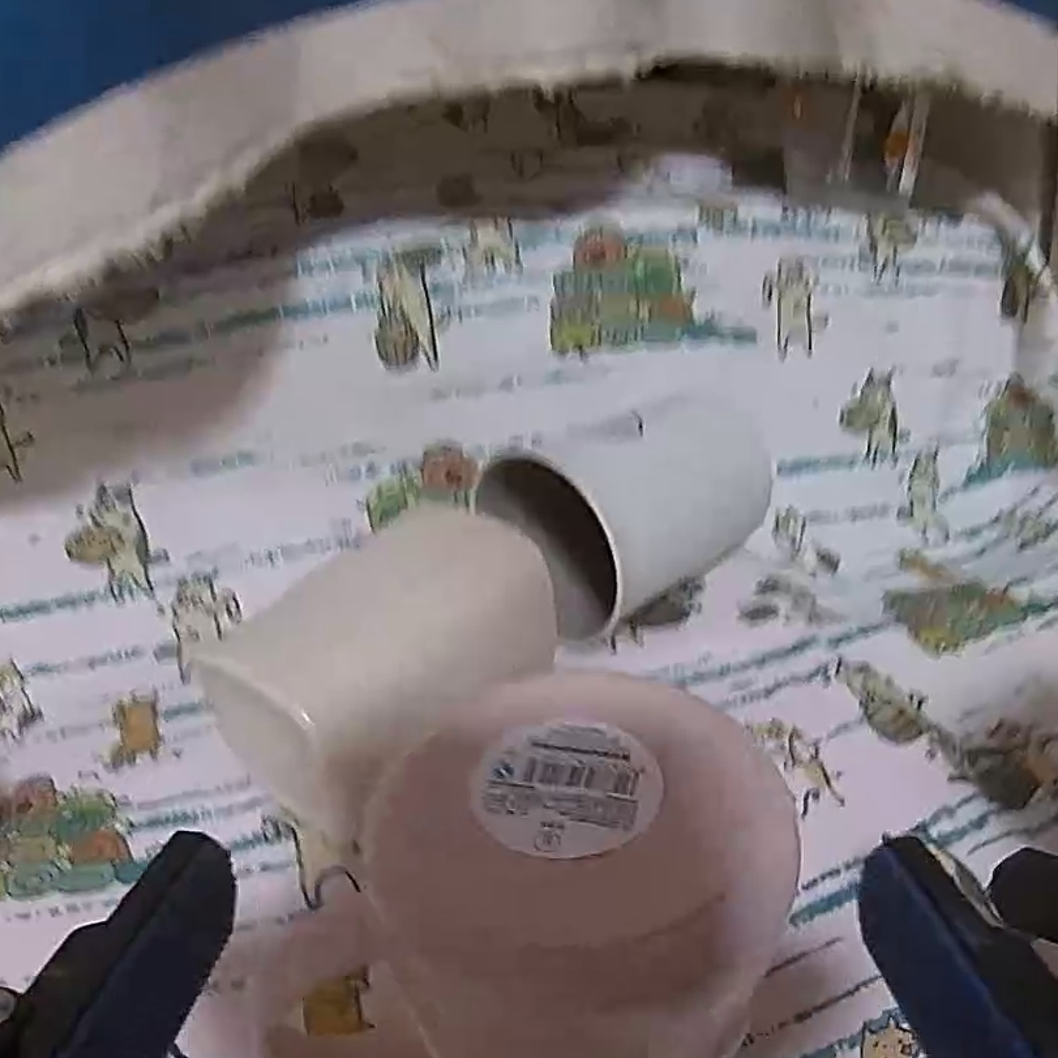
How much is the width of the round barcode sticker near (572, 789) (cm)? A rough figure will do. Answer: Approx. 3 centimeters.
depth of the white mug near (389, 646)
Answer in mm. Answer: Approx. 228 millimeters.
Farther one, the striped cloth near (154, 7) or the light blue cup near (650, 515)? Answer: The light blue cup.
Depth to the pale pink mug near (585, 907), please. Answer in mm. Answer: Approx. 122 millimeters.
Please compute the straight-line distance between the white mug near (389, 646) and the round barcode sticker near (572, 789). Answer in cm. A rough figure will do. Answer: Approx. 10 centimeters.
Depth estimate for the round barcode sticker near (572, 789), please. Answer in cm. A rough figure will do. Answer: Approx. 14 centimeters.
